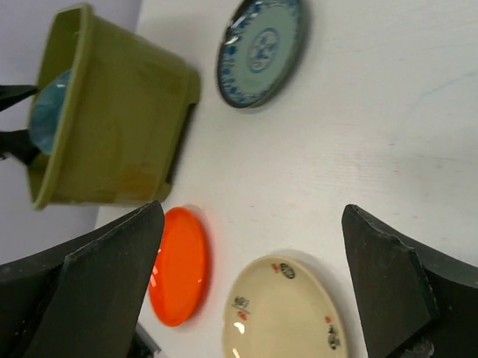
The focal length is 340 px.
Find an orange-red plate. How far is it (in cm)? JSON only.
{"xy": [179, 277], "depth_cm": 45.1}
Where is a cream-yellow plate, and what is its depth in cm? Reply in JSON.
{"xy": [282, 326], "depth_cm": 30.6}
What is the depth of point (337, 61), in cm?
31.4
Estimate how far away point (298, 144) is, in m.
0.333
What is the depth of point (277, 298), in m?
0.315
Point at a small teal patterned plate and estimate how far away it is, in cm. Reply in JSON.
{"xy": [264, 31], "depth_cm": 40.1}
